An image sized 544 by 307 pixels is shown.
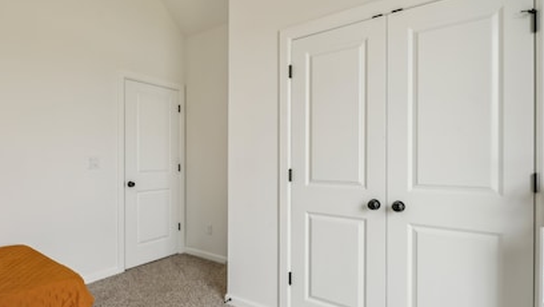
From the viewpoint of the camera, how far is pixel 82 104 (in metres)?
2.55

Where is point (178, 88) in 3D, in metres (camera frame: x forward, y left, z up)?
(3.52, 1.17, 0.78)

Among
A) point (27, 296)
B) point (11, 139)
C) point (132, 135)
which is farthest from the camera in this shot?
point (132, 135)

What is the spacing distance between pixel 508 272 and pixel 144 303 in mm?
2270

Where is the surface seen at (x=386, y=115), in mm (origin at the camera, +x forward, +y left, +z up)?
(1847, -611, 209)

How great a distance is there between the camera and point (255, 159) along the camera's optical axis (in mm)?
2266

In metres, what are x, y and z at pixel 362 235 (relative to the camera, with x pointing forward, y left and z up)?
(1.91, -0.51, -0.49)

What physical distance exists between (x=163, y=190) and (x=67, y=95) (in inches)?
55.7

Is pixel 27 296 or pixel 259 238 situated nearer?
pixel 27 296

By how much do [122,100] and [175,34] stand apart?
3.77 feet

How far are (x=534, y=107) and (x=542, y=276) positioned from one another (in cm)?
73

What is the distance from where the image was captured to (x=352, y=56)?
1943 millimetres

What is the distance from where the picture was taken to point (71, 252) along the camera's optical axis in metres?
2.42

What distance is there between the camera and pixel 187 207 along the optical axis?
3.59 metres

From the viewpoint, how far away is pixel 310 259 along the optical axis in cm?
207

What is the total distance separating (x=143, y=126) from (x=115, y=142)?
1.25 ft

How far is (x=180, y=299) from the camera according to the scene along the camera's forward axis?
7.63 ft

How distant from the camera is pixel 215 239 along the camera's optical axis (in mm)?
3358

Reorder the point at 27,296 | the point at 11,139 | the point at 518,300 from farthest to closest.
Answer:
1. the point at 11,139
2. the point at 518,300
3. the point at 27,296

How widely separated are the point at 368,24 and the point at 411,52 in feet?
0.97

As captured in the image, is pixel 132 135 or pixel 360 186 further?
pixel 132 135

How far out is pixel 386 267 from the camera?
1.83 metres

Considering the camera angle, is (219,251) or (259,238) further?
(219,251)
